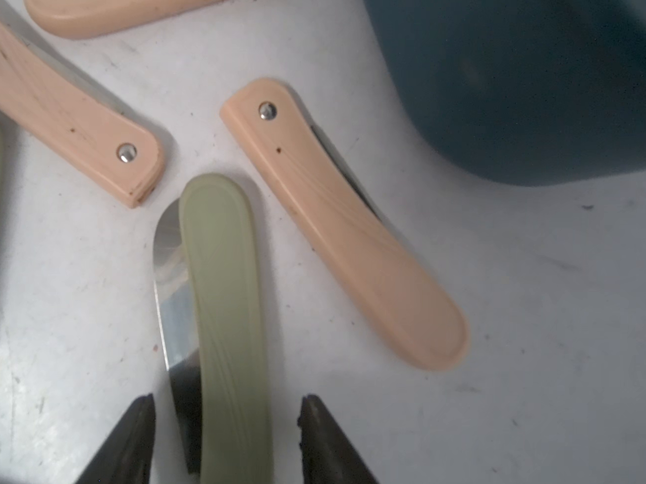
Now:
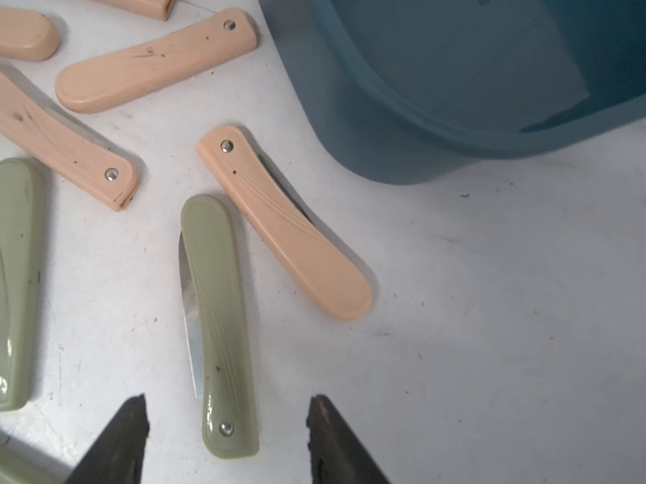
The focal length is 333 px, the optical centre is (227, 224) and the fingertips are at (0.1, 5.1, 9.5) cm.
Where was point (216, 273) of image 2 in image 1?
[226, 284]
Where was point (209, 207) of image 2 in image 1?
[221, 191]
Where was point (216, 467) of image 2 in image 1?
out of view
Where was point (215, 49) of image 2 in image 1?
out of view
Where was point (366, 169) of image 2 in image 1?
[476, 157]
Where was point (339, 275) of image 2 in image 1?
[423, 307]
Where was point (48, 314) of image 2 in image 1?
out of view
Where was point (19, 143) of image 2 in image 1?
out of view
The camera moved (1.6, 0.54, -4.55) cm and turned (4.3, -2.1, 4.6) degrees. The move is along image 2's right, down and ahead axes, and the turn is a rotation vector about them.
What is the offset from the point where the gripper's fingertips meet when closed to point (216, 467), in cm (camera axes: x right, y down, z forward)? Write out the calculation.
Match in image 1: out of view, so can't triangulate
Depth by eye ≈ 13.3 cm
Right of the camera ≈ -0.4 cm
Down from the camera ≈ 9.1 cm
From the fingertips = (right, down, depth) − fingertips = (-0.4, 9.1, 13.3) − (0.1, 5.1, 9.5) = (-0.5, 4.0, 3.8) cm
Between the fingers? no
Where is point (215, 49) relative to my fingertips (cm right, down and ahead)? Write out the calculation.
Match in image 1: out of view, so can't triangulate
Depth by eye ≈ 16.0 cm
Right of the camera ≈ -0.6 cm
Down from the camera ≈ -7.9 cm
From the fingertips = (right, down, depth) − fingertips = (-0.6, -7.9, 16.0) − (0.1, 5.1, 9.5) = (-0.7, -13.0, 6.5) cm
Between the fingers? no
